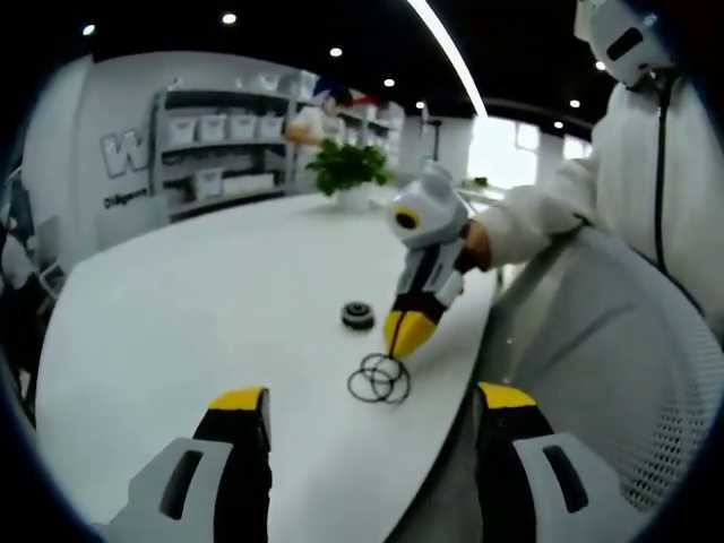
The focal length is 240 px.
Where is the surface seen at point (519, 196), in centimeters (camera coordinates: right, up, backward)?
(20.6, 11.1, -26.6)

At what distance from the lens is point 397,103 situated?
4065 millimetres

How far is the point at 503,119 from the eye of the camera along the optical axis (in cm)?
372.9

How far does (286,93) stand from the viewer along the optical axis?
204.5 cm

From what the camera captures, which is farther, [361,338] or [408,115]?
[408,115]

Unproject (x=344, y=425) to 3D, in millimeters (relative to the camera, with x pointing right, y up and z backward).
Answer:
(-20, -125, -177)

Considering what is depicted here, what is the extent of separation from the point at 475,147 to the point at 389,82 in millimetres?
2303

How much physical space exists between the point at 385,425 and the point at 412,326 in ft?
0.305

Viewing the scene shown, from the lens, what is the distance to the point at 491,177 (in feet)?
14.136

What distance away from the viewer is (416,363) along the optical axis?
0.819 feet

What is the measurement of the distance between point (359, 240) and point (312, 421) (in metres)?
0.498

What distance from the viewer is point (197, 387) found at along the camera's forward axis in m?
0.184

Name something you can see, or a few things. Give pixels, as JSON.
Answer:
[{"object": "mesh chair", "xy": [611, 373]}, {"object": "rings", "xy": [380, 378]}]

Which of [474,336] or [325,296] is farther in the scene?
[325,296]

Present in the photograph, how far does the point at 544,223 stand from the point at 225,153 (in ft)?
9.651

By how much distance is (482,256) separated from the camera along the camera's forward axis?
0.847ft

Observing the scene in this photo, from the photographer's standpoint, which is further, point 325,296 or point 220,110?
point 220,110

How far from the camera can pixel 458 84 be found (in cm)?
331.9
